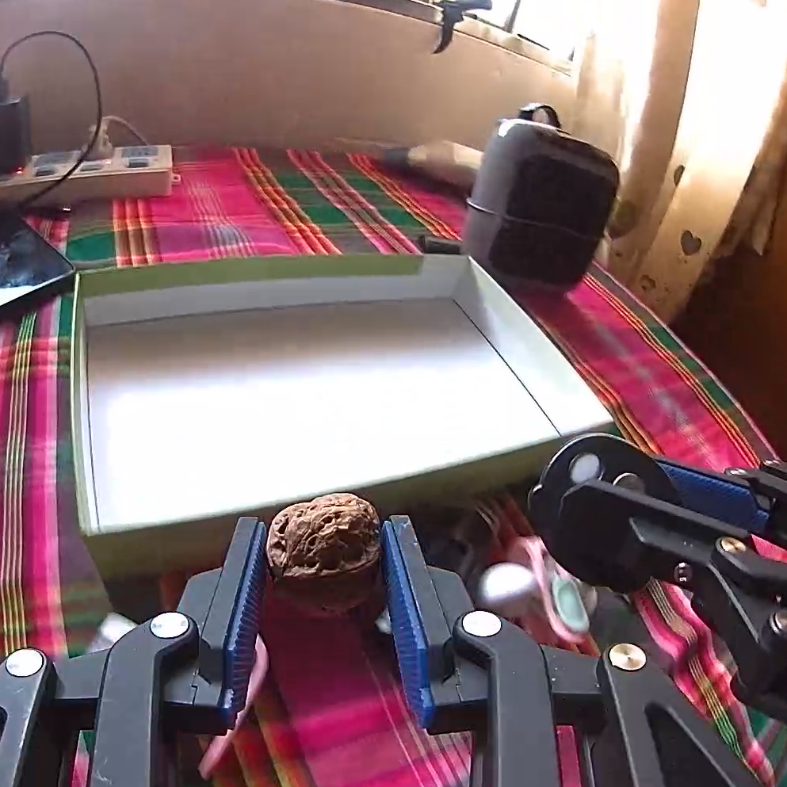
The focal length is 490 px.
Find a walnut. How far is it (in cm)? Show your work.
Pixel: (324, 543)
Edge pixels: (323, 496), (323, 610)
Size in the image = 610 − 496 = 114 px
True size ≈ 2.8 cm
Distance from the camera = focal length × true size ÷ size in the image = 490 × 2.8 ÷ 114 = 12.0 cm
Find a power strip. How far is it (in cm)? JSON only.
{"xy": [139, 171], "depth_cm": 34.9}
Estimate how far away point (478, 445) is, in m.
0.236
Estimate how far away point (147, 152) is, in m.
0.381
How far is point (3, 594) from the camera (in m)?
0.139
